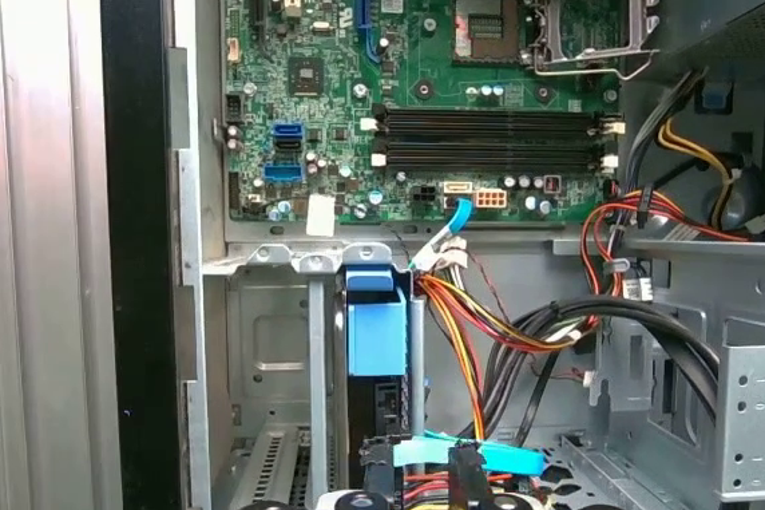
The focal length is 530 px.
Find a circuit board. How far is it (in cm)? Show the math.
Pixel: (428, 40)
Edge pixels: (226, 84), (617, 84)
Size in the image = 617 − 226 = 391 px
Real size ≈ 24.3 cm
Depth = focal length × real size ÷ size in the image = 530 × 24.3 ÷ 391 = 32.9 cm
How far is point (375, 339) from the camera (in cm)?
19.1
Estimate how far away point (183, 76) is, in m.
0.17
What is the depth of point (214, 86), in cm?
29.8
